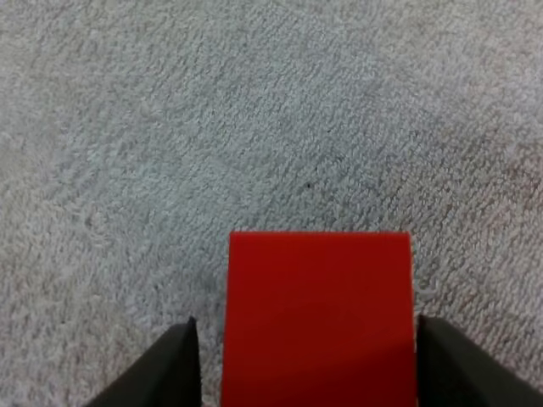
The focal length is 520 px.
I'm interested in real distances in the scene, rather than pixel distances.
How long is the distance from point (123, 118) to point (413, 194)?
0.114 metres

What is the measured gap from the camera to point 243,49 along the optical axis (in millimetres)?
205

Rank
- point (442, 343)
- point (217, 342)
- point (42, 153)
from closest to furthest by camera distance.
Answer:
point (442, 343), point (217, 342), point (42, 153)

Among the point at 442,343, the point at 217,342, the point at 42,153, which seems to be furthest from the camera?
the point at 42,153

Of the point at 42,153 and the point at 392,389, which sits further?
the point at 42,153

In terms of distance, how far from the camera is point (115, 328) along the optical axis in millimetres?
183

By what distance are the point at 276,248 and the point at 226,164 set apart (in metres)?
0.095

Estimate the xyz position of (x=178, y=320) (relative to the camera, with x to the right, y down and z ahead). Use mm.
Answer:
(-35, 38, 182)

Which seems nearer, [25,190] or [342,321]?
[342,321]

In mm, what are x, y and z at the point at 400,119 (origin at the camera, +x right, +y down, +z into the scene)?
(46, -34, 193)

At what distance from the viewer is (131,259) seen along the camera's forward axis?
189 mm

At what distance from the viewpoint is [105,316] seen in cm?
18.4

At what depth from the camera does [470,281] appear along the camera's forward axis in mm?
178

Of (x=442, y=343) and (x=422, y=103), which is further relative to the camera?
(x=422, y=103)

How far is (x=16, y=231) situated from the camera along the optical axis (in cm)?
19.4

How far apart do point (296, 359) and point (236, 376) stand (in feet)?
0.040

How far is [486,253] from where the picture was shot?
0.180 m

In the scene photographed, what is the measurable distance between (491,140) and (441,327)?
0.107 metres

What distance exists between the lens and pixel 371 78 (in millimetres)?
198

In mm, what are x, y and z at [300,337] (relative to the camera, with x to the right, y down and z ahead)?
(5, 25, 102)

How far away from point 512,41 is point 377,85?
0.054 meters

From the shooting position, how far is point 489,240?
0.181m

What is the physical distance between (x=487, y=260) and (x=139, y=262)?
0.403 ft
